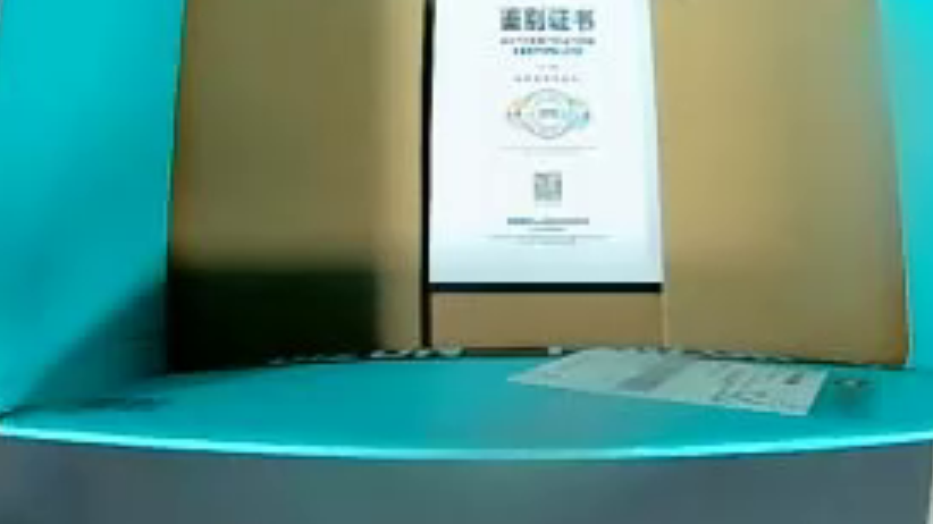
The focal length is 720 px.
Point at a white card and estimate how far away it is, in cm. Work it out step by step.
Location: (546, 199)
Endpoints: (430, 131), (655, 131)
Span in the image = 655 − 430 = 225 px
Real span ≈ 11.1 cm
Distance = focal length × real span ÷ span in the image = 720 × 11.1 ÷ 225 = 35.5 cm
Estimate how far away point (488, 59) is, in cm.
34.4
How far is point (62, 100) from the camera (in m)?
0.24
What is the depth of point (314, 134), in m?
0.34
